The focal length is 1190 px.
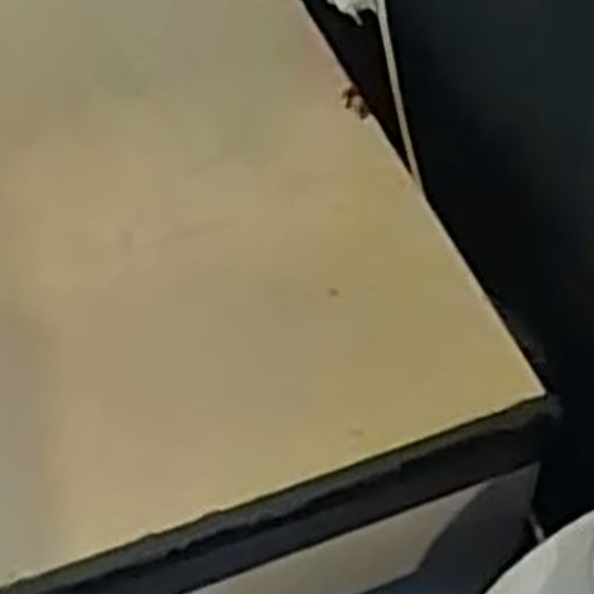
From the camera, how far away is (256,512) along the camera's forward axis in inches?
27.12

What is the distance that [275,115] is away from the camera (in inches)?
34.75

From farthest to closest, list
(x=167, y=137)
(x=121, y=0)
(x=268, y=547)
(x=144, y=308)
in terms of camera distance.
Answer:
(x=121, y=0)
(x=167, y=137)
(x=144, y=308)
(x=268, y=547)

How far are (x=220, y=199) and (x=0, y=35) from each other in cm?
26.1

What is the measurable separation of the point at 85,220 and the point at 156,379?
0.473 feet

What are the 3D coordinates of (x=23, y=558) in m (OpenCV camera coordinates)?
(-0.151, 0.143, 0.667)

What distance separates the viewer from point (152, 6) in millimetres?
957

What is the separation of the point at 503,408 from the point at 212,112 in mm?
324

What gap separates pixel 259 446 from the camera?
2.335 ft

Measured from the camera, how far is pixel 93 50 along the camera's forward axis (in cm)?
94.3

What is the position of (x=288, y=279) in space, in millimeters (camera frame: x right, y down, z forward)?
(-6, -12, 791)

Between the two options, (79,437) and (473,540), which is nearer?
(79,437)

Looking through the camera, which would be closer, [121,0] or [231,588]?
[231,588]

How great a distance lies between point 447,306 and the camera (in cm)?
76.7

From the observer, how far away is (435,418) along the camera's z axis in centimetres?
72.2

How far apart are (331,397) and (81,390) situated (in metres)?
0.157

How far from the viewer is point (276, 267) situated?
31.56 inches

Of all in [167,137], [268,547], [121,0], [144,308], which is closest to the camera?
[268,547]

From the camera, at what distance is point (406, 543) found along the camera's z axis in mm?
796

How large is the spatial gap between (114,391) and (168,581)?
12.4 cm

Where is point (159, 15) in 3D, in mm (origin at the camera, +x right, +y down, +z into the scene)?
(-112, -229, 952)

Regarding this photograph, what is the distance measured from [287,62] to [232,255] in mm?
183

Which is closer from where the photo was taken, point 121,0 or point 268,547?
point 268,547
